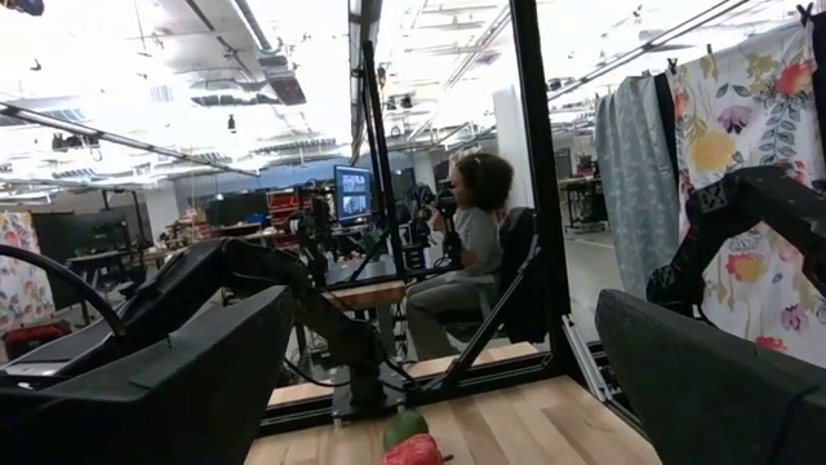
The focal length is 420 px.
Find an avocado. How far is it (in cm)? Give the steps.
Location: (408, 424)
Edge pixels: (383, 436), (423, 419)
Size in the image = √((423 - 383)² + (436 - 419)²) = 43 px
True size ≈ 5.9 cm
Depth = focal length · true size / size in the image = 420 · 5.9 / 43 = 57.6 cm
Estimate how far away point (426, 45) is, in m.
4.584
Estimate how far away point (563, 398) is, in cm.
67.6
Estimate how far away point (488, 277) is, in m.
1.883
